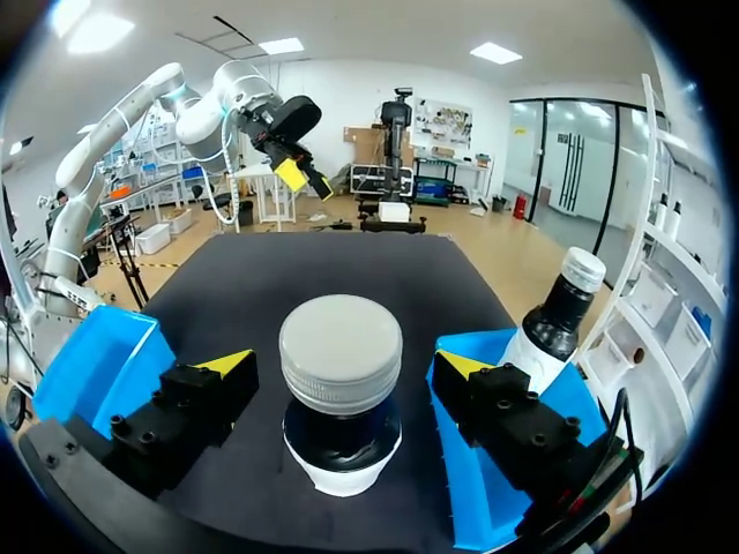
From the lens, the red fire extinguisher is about 352 cm away.
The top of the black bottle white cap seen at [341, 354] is 20 cm above the table.
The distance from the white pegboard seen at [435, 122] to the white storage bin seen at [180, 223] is 431 cm.
